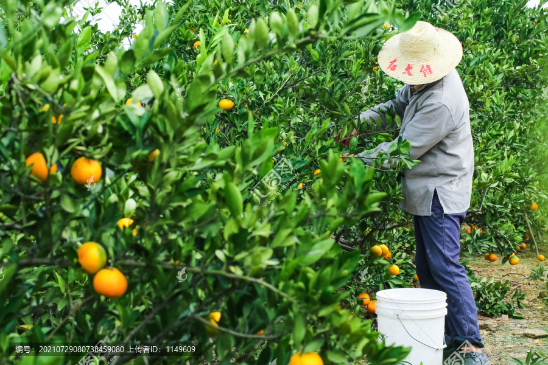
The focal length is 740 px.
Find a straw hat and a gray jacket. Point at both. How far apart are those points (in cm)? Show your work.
Straw hat: at (420, 54), depth ≈ 340.0 cm
Gray jacket: at (433, 145), depth ≈ 333.2 cm
Offset across the image ≈ 42.5 cm
Depth offset = 340.0 - 333.2 = 6.8 cm
Total distance = sqrt(offset across the image^2 + depth offset^2) = sqrt(42.5^2 + 6.8^2) = 43.0 cm
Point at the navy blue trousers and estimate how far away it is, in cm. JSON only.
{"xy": [446, 272], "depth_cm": 337.8}
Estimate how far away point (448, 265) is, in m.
3.372
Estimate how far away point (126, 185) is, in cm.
218.4
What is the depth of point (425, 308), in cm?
318.5
